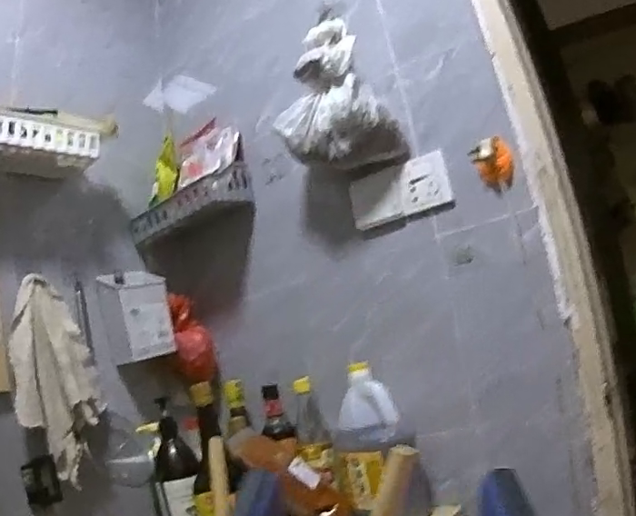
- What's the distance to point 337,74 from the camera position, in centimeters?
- 88.6cm
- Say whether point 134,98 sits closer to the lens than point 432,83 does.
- No
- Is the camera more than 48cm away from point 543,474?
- Yes
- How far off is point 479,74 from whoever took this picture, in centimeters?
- 82.4cm
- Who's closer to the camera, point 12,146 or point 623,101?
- Point 12,146
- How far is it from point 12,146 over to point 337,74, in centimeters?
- 54.9cm
